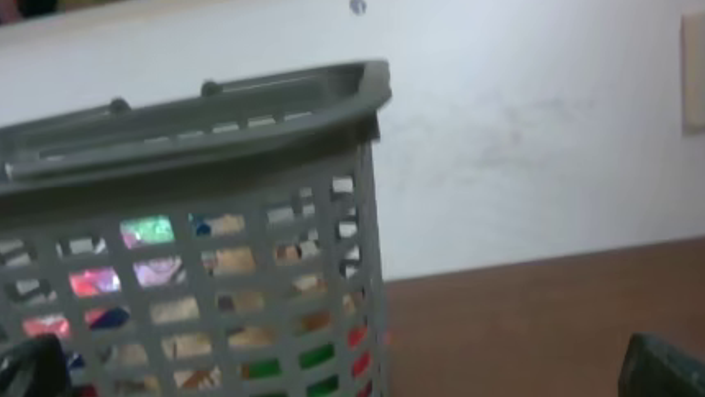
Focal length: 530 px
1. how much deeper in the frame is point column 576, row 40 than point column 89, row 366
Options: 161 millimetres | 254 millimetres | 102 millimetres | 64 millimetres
254 millimetres
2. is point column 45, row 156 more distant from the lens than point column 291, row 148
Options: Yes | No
Yes
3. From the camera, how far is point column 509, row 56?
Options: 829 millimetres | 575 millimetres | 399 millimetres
575 millimetres
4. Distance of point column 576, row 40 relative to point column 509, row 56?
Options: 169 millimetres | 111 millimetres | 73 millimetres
73 millimetres
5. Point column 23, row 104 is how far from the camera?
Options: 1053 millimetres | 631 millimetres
631 millimetres
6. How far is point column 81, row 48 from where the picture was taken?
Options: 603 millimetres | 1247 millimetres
603 millimetres
